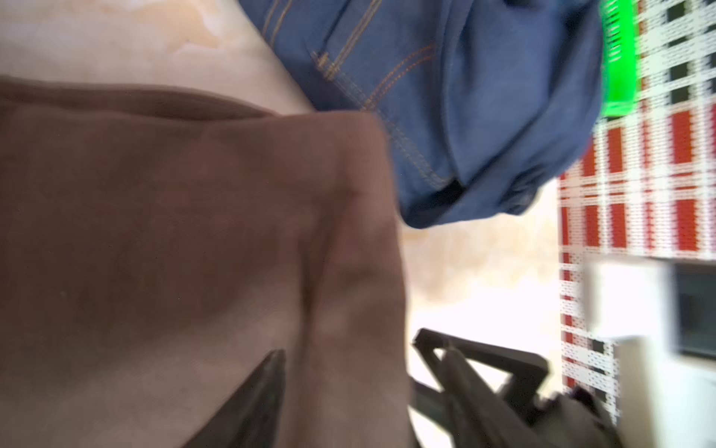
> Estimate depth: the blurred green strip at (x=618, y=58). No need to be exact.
14 inches.
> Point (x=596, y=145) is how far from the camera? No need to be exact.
17 inches.
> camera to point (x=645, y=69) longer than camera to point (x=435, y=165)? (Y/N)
Y.
